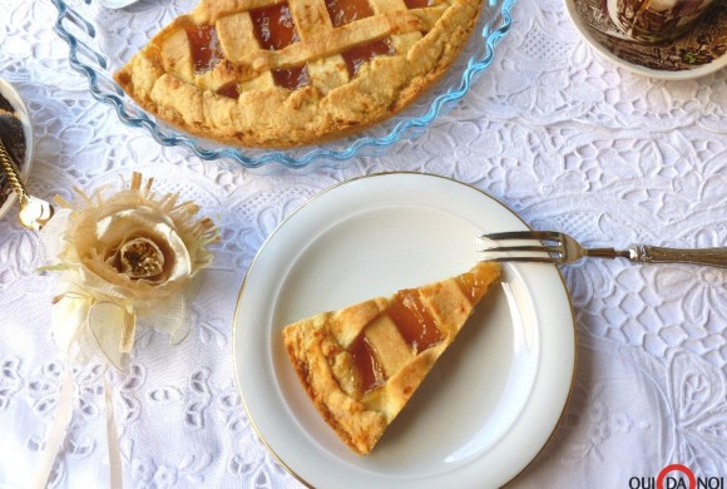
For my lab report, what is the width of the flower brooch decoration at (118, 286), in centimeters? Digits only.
7.9
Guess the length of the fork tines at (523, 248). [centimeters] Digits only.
4.6
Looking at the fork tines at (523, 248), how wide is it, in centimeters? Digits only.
1.7
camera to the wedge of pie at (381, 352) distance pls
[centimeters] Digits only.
54.7
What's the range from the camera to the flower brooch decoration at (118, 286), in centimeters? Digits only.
52.9
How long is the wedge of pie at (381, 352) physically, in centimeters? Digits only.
12.5
